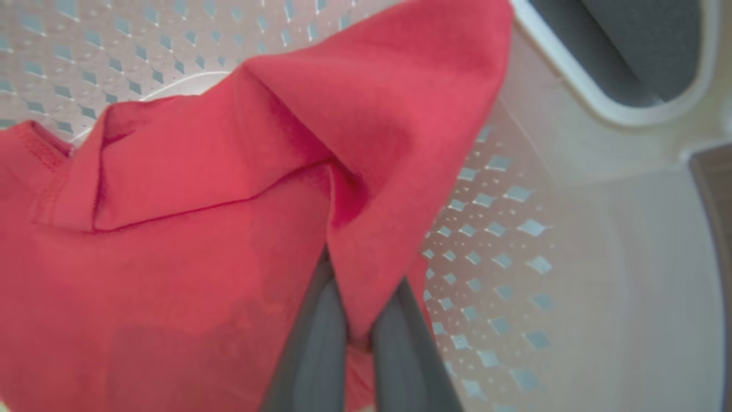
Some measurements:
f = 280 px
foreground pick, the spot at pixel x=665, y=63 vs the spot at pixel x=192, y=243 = The spot at pixel x=192, y=243.
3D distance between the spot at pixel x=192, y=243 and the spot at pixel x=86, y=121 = 8.4 cm.
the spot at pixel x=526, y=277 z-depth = 9.8 cm.
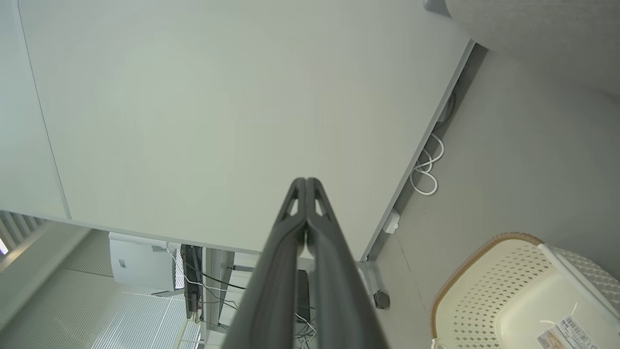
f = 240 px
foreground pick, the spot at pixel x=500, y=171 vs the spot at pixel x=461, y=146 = The spot at pixel x=500, y=171.
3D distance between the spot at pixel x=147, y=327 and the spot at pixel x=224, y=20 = 309.2 cm.
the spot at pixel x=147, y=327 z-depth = 240.0 cm.
